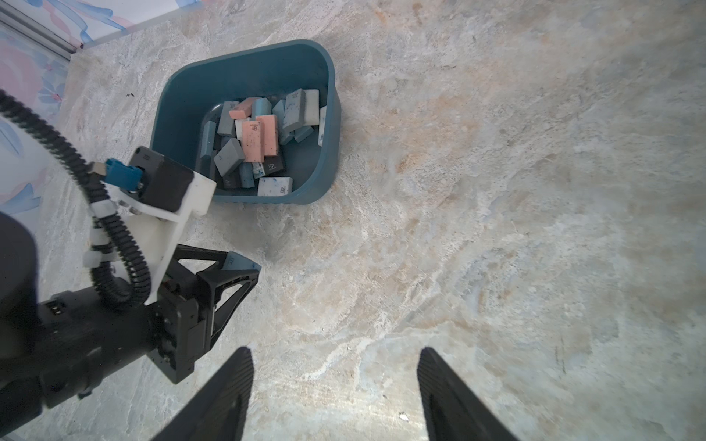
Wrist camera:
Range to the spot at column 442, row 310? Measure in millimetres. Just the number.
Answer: 239
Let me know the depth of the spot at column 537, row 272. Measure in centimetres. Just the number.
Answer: 21.9
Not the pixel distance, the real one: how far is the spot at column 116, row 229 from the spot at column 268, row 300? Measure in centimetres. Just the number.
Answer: 18.7
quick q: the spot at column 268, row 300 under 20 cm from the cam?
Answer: Nope
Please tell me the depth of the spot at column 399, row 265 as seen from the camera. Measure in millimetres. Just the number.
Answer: 258
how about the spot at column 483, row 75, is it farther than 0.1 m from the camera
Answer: Yep
